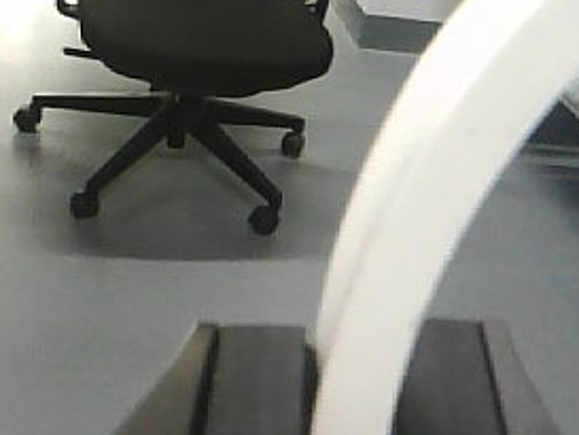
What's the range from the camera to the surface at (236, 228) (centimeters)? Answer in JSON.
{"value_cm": 215.1}
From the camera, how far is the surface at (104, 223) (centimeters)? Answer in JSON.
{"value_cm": 208.1}
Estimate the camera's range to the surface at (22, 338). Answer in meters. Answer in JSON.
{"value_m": 1.768}
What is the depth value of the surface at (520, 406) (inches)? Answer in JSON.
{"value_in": 3.8}
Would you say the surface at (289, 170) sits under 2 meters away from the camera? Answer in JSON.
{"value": false}
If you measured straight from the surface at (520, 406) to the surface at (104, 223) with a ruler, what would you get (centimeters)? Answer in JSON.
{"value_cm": 202.2}
